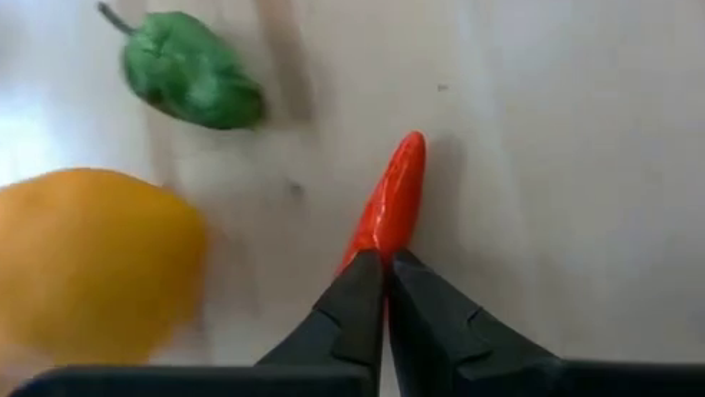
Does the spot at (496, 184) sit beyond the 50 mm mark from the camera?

yes

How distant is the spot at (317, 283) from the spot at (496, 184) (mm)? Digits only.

50

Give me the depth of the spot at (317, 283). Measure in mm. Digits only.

119

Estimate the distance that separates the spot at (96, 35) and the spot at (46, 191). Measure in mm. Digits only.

69

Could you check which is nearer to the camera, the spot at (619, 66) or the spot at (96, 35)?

spot at (619, 66)

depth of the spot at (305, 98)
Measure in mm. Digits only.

121

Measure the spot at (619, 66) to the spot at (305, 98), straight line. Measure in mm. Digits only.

74

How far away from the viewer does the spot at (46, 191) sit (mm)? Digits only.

92

